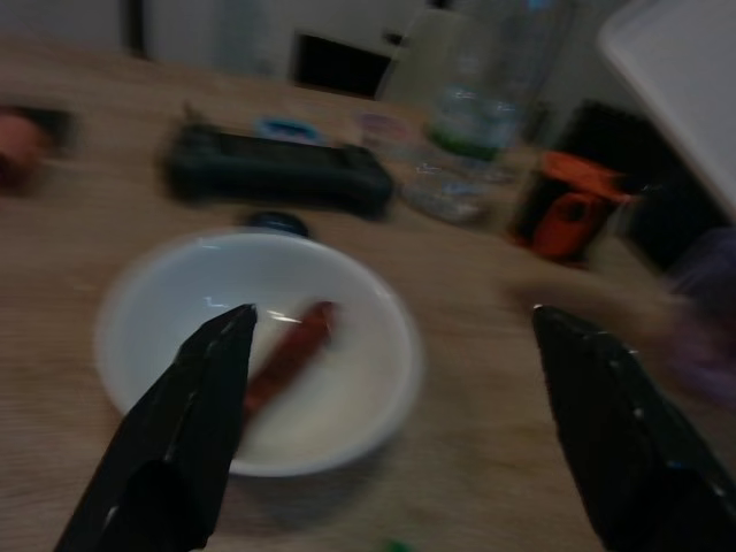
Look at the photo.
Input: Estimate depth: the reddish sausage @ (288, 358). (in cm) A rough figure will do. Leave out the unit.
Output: 25
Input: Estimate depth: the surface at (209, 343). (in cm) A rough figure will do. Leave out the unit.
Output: 9
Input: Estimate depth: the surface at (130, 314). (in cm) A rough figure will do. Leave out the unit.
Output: 22
